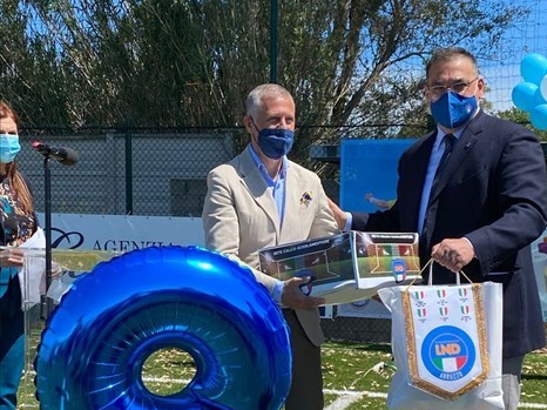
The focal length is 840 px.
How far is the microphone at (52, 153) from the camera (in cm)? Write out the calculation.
Opposite edges: (32, 147), (78, 158)
Real size across the line of sight ≈ 19.8 cm
Size in the image = √((78 - 32)² + (158 - 147)²) = 47 px
Depth = focal length × real size / size in the image = 840 × 19.8 / 47 = 353.9 cm
